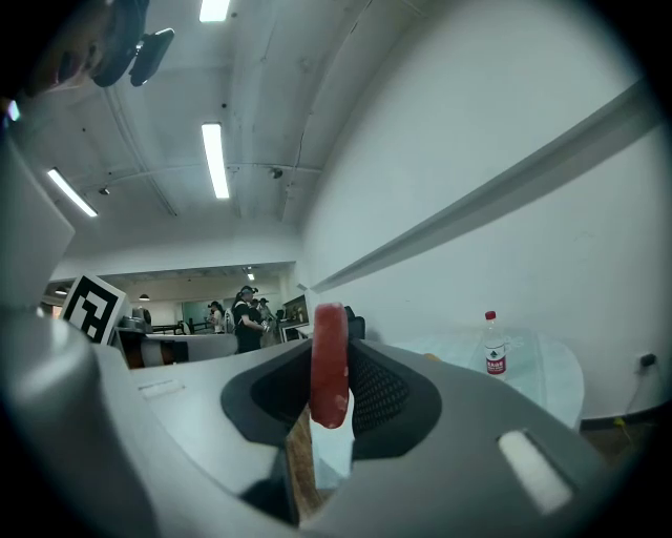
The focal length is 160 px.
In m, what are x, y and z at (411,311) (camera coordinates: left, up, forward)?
(-0.624, -0.384, 1.238)

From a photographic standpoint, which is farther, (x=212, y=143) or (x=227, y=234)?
(x=227, y=234)

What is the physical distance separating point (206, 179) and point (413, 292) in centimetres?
335.2

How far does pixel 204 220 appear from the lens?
8.994 feet

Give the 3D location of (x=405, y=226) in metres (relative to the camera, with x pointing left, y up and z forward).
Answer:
(-0.485, 0.279, 1.048)

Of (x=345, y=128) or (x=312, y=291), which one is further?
(x=312, y=291)

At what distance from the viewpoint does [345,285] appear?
2.200m

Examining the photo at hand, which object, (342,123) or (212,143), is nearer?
(212,143)

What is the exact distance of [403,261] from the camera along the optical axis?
1284mm

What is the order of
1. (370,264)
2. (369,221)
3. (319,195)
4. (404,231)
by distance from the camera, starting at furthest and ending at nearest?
1. (319,195)
2. (370,264)
3. (369,221)
4. (404,231)

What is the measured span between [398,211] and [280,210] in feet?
9.099

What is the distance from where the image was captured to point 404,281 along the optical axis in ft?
4.225

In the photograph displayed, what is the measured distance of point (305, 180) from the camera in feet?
7.700

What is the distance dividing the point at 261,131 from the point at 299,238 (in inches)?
88.03

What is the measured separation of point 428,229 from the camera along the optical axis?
3.422 ft

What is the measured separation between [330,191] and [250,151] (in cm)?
128.4

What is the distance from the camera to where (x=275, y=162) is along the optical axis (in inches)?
80.94

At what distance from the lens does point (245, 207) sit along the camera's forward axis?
9.357 feet

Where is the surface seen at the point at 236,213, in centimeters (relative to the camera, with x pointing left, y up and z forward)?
(210.8, 109.9, 293.0)

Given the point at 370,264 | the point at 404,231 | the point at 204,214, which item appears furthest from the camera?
the point at 204,214

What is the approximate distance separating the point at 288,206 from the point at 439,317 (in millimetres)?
2999

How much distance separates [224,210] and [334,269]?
2.879 metres

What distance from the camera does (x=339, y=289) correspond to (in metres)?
2.375
